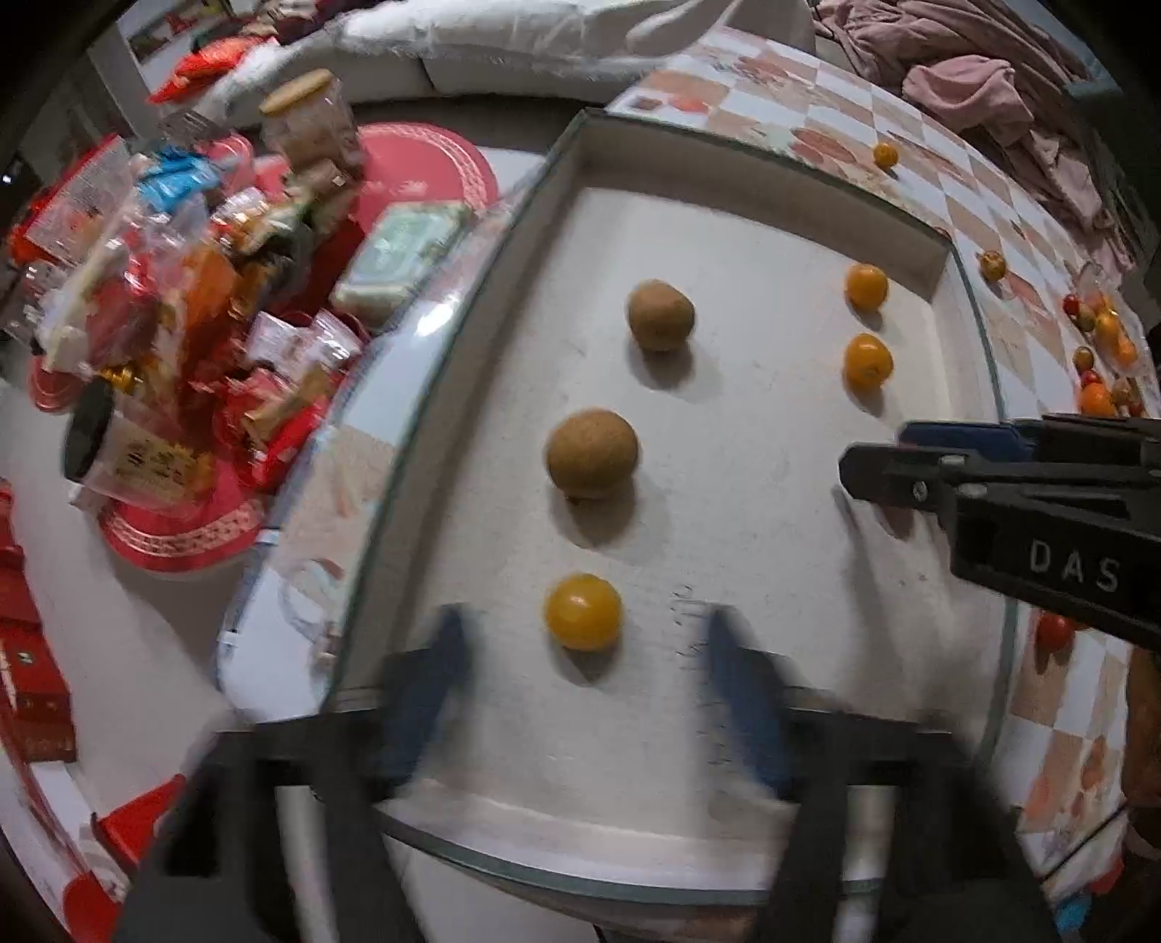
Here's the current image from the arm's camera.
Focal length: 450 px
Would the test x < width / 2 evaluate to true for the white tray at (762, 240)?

no

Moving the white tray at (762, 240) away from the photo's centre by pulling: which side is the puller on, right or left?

right

